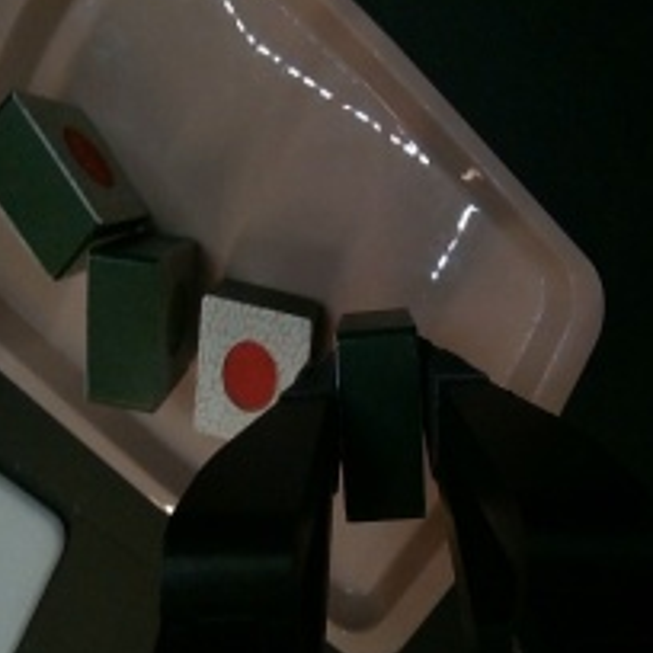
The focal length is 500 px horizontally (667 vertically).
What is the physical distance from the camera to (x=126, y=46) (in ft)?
0.563

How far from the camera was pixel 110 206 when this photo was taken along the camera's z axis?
0.506 feet

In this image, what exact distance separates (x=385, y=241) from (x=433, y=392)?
70 millimetres

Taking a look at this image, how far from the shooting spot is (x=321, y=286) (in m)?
0.183

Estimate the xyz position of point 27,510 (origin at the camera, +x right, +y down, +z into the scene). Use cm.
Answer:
(-11.6, 5.3, 20.0)

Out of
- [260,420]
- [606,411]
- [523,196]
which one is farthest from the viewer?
[606,411]

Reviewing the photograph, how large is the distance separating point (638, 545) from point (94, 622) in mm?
210

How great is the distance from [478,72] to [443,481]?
0.110 meters

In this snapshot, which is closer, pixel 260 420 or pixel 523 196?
pixel 260 420

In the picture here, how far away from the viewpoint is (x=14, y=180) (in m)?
0.142

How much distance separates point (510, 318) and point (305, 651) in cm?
12.3

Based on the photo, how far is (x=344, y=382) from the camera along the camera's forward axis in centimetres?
12.5

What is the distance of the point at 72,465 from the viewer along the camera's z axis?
7.84 inches

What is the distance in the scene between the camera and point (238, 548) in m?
0.072

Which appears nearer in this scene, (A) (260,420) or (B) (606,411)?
(A) (260,420)

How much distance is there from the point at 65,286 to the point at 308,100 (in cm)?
10.1

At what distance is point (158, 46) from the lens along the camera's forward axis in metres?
0.171

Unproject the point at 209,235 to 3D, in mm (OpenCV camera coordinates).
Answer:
(-42, -24, 181)

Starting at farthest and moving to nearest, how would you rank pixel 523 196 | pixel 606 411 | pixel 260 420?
pixel 606 411
pixel 523 196
pixel 260 420

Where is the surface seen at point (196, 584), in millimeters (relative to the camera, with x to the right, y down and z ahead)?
(-18, 27, 71)

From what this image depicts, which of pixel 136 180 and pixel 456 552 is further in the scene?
pixel 136 180

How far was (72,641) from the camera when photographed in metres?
0.212

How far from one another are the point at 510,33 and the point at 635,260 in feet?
0.257
